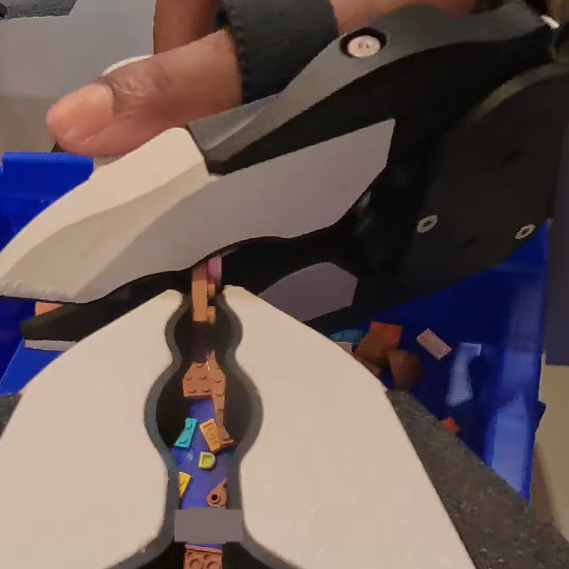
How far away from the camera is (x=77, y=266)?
12.3cm

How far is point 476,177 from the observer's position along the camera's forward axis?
0.494ft

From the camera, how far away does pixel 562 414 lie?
32.9 cm

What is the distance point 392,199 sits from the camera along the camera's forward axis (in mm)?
153

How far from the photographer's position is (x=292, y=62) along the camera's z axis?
0.130m

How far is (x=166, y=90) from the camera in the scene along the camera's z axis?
126 mm

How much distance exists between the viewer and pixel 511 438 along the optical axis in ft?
0.729

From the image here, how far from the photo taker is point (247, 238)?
0.137 m

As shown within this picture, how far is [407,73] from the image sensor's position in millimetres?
121
